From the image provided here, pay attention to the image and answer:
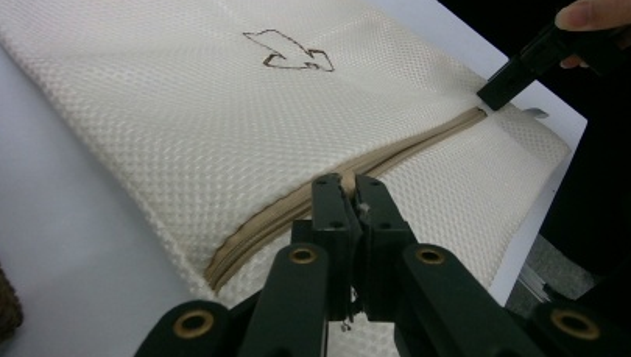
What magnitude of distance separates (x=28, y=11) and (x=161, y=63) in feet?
0.239

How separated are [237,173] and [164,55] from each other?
112mm

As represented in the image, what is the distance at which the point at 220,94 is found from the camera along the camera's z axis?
0.203 m

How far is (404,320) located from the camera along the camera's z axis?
7.3cm

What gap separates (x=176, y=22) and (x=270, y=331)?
245mm

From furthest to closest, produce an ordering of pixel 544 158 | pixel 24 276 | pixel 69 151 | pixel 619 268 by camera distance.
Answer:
pixel 619 268 > pixel 544 158 > pixel 69 151 > pixel 24 276

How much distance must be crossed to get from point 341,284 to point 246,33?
0.232m

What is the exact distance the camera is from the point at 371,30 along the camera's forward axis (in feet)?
1.034

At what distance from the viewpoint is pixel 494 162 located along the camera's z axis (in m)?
0.259

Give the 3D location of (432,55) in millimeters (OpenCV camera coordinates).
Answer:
(107, -113, 310)

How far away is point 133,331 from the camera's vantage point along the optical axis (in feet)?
0.398

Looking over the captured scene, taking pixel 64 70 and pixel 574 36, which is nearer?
pixel 64 70

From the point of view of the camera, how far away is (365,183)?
114 mm

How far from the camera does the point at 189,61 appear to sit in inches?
8.47

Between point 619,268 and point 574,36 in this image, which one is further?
point 619,268

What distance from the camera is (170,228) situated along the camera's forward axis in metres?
0.129

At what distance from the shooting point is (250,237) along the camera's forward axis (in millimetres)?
131

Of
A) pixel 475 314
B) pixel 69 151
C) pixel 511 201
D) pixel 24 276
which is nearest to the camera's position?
pixel 475 314

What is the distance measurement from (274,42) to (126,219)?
0.180 meters

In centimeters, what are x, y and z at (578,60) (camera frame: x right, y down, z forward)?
(20.8, -9.3, 26.3)

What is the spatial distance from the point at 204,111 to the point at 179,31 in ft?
0.282

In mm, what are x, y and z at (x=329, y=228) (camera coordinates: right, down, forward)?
(3, 12, 81)

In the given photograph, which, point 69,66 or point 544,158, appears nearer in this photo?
point 69,66
